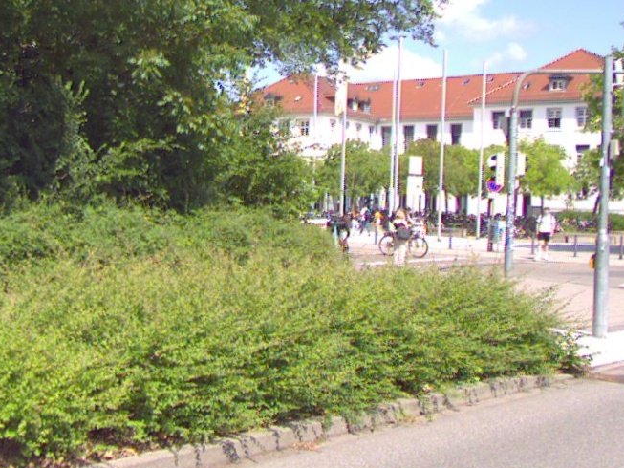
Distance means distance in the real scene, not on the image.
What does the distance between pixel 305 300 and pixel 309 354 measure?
696mm

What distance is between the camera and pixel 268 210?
18429 mm

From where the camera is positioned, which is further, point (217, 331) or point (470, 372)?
point (470, 372)

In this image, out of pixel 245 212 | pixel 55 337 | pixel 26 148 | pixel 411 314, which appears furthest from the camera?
pixel 245 212

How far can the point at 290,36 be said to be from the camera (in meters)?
23.7

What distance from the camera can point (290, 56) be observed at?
2354cm

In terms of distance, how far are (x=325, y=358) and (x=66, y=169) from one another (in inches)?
339

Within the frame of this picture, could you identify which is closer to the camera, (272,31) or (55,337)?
(55,337)

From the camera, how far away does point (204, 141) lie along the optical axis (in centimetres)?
1819

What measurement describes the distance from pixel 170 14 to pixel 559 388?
975cm

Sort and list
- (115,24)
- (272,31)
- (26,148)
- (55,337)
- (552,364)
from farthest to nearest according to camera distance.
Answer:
(272,31) → (115,24) → (26,148) → (552,364) → (55,337)

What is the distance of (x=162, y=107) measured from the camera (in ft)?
53.8

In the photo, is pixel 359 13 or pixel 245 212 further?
pixel 359 13

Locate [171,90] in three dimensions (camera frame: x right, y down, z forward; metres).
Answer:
(-2.32, -2.33, 15.85)

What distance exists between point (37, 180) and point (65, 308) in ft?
30.0

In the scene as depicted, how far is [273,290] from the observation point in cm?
755

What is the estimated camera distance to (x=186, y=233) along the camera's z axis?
16077 mm

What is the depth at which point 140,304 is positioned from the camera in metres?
6.18

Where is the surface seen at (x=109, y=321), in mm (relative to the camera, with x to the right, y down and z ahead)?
(-1243, 531, 5839)

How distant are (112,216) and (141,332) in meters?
8.86

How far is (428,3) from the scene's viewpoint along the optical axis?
30731mm

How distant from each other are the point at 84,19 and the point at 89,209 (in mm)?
3969

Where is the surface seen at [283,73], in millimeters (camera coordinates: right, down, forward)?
(-772, -4006, 25137)
